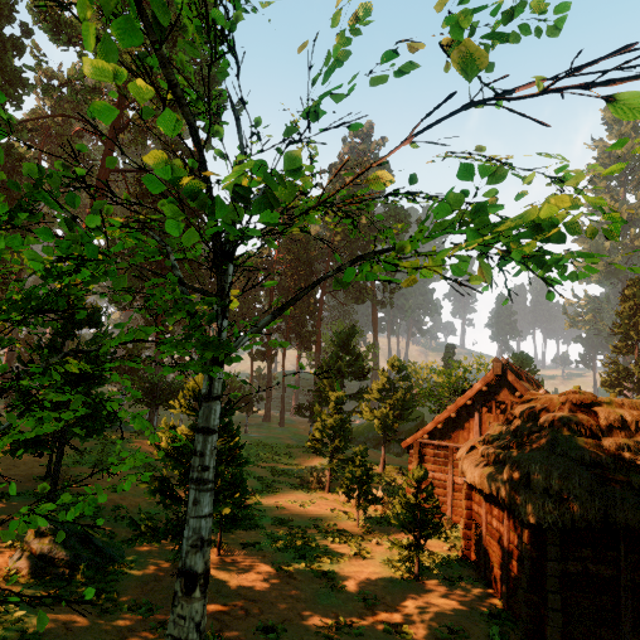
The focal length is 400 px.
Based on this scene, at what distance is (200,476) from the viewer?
6296mm

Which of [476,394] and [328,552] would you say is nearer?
[328,552]

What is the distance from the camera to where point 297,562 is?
1372 centimetres

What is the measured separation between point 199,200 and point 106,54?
1848 mm

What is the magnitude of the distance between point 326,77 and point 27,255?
5157 mm

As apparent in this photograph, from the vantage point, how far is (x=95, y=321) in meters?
16.8

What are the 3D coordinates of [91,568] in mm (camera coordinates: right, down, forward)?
(-6664, 7229, 10912)

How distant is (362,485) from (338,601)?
752 cm

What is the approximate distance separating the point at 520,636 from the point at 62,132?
208 feet

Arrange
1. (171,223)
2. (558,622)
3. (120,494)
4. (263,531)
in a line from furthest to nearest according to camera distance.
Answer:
(120,494), (263,531), (558,622), (171,223)

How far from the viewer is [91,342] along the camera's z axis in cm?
1578

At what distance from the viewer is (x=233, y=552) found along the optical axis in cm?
1384

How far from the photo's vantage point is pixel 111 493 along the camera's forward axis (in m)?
18.5

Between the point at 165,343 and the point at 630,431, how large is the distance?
12.9 m

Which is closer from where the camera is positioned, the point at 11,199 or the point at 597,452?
the point at 597,452

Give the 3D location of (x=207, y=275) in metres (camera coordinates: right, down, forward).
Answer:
(-15.91, -6.12, 55.15)

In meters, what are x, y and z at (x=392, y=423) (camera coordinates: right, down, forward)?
(5.06, 7.54, 29.25)

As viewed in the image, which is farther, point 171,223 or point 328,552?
point 328,552

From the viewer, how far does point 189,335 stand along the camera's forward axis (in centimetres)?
492

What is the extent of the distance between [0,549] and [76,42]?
39661mm

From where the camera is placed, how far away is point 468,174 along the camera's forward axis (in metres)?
6.64

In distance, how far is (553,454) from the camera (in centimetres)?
1126

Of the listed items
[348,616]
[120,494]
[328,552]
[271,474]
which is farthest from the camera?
[271,474]
